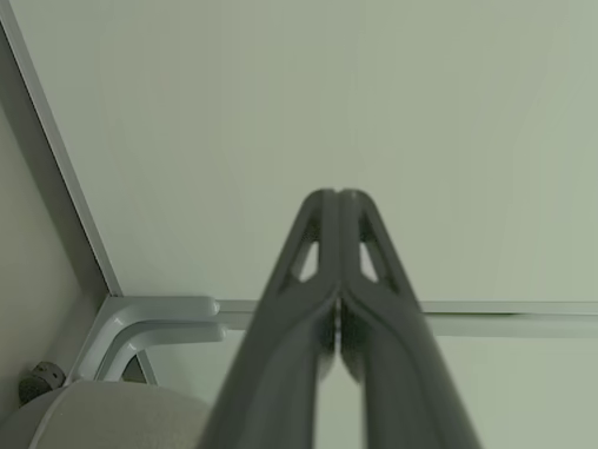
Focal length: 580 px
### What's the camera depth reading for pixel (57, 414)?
Pixel (57, 414) sits 29 in from the camera.

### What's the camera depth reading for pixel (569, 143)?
Pixel (569, 143) sits 27 in from the camera.

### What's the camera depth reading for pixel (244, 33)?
Pixel (244, 33) sits 25 in from the camera.

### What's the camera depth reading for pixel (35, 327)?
Pixel (35, 327) sits 33 in from the camera.

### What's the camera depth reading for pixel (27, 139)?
Pixel (27, 139) sits 32 in from the camera.

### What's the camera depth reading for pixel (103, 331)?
Pixel (103, 331) sits 37 in from the camera.

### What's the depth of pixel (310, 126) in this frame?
The estimated depth of pixel (310, 126) from the camera is 28 in.

